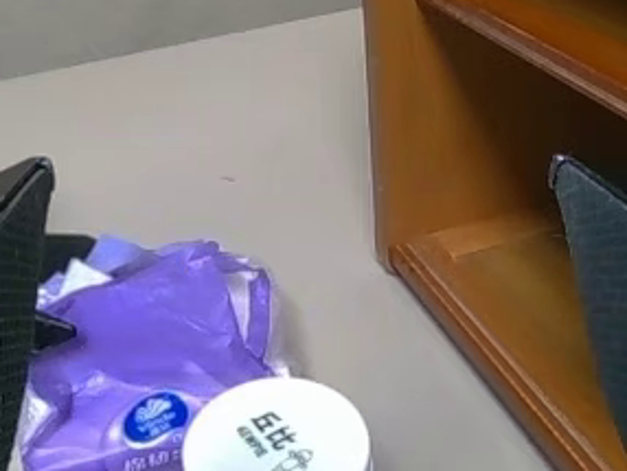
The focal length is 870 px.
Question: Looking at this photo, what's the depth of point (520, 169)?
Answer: 40.0 centimeters.

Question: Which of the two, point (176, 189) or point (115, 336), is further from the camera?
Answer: Point (176, 189).

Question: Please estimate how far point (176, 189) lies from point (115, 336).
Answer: 16.8 centimeters.

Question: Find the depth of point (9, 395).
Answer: 8.9 centimeters.

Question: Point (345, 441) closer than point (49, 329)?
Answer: Yes.

